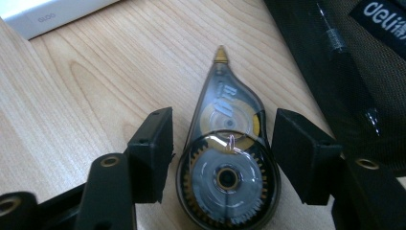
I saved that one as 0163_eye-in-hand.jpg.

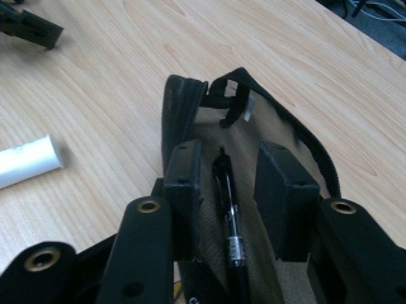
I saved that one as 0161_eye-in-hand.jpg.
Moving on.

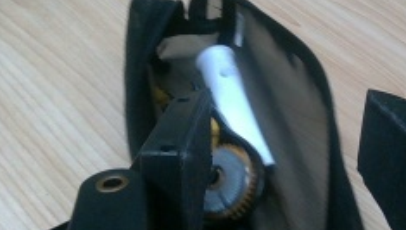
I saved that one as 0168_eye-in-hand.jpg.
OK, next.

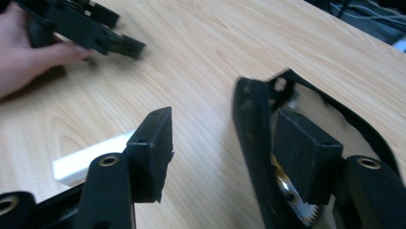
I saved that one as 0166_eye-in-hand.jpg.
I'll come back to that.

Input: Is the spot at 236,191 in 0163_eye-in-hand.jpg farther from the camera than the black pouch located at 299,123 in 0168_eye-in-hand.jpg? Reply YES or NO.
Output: NO.
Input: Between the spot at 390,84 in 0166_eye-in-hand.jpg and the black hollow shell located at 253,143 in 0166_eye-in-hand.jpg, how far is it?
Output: About 27.6 centimeters.
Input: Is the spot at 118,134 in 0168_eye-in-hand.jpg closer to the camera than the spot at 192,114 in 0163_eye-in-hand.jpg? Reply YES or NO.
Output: NO.
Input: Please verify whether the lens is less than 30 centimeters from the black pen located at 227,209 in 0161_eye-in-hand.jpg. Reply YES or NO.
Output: YES.
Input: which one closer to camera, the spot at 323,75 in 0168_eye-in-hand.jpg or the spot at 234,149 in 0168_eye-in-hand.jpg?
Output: The spot at 323,75 in 0168_eye-in-hand.jpg.
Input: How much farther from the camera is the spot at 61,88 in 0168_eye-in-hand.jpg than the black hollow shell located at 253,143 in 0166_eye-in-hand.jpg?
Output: 11.1 centimeters.
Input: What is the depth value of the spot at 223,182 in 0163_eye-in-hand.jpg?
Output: About 7.7 centimeters.
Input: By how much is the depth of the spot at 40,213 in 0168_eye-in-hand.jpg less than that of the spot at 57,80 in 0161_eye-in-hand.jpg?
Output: 4.4 centimeters.
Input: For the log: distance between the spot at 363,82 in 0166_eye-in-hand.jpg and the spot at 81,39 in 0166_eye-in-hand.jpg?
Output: About 36.1 centimeters.
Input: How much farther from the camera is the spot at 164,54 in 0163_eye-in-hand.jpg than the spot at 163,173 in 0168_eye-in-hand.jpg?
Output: 6.5 centimeters.
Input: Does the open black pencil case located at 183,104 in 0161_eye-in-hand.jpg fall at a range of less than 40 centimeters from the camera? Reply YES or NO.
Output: YES.
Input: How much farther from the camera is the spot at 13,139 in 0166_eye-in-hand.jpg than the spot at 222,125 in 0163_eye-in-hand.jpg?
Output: 12.4 centimeters.
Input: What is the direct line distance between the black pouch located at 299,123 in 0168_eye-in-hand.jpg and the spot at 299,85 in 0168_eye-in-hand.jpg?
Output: About 5.8 centimeters.
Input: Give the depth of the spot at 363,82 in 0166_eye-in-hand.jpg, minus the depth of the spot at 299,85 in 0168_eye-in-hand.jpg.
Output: 9.8 centimeters.
